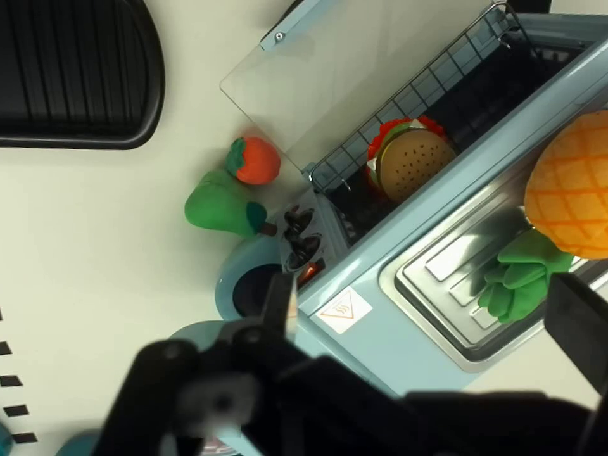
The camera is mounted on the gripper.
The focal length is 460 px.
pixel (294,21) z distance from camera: 42.4 centimetres
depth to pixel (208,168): 50.5 centimetres
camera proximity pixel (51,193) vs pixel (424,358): Pixel (424,358)
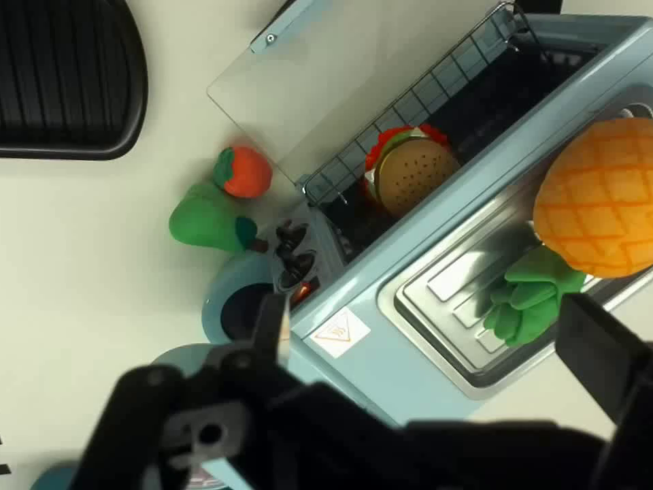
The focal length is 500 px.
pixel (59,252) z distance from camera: 51.3 centimetres
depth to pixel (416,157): 38.0 centimetres
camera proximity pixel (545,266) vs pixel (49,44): Pixel (545,266)
